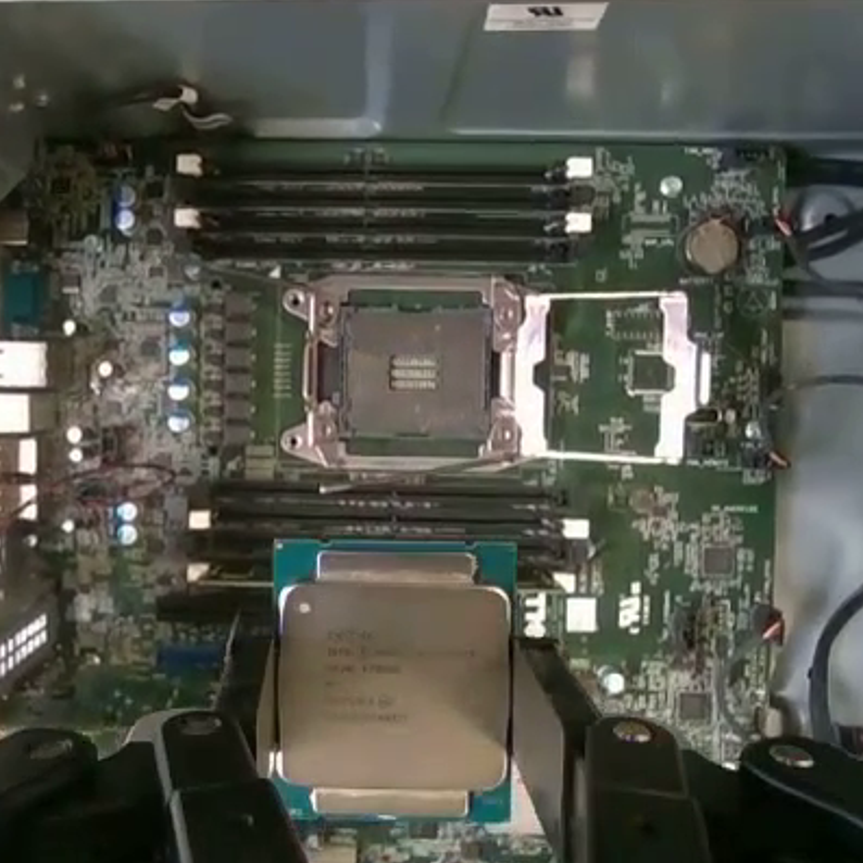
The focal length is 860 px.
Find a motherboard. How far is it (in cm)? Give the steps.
Pixel: (511, 342)
Opposite edges: (38, 440), (777, 453)
Size in the image = √((777 - 38)² + (453 - 440)²) = 739 px
True size ≈ 28.7 cm
Distance = focal length · true size / size in the image = 860 · 28.7 / 739 = 33.4 cm
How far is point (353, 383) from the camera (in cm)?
33.8
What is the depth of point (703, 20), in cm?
22.5
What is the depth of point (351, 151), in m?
0.338
